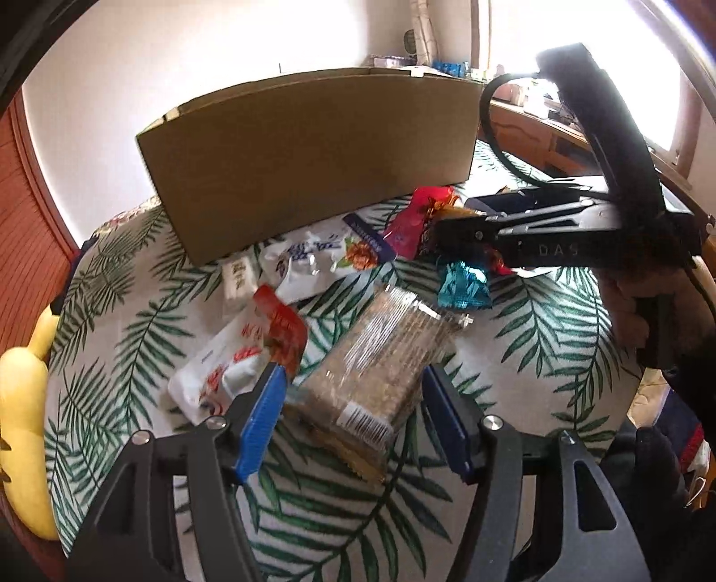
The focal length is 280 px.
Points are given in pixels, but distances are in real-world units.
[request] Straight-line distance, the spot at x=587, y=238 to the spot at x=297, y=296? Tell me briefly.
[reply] Estimated: 16.1 cm.
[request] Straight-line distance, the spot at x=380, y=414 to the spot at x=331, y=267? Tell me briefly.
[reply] Estimated: 9.8 cm.
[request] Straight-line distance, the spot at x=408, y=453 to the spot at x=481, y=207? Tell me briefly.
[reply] Estimated: 18.2 cm.
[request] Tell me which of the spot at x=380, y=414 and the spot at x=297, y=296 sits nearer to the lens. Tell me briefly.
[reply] The spot at x=380, y=414.
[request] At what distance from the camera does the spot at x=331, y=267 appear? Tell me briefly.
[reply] Looks like 17.3 cm.
